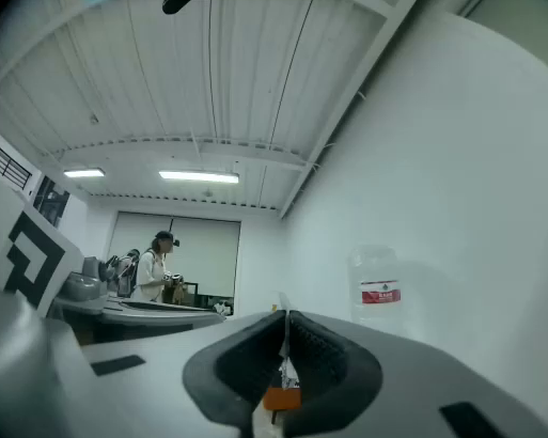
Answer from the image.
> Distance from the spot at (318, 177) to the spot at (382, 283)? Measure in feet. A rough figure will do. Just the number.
6
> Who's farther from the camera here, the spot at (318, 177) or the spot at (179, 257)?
spot at (179, 257)
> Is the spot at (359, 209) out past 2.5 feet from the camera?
yes
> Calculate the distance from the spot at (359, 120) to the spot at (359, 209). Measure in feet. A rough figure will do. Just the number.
3
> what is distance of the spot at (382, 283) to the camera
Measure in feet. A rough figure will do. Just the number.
2
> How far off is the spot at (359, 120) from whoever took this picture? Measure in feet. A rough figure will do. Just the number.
4
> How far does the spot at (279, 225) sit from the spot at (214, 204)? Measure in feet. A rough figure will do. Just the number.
5
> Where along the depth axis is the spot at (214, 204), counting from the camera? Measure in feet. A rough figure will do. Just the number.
13
